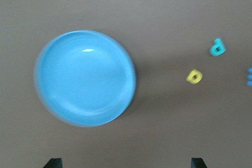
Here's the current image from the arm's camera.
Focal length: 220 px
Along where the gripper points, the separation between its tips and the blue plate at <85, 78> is 11.6 inches.
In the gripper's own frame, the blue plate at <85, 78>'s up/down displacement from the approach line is 1.6 inches up.
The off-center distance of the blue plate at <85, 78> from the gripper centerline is 4.2 inches left.
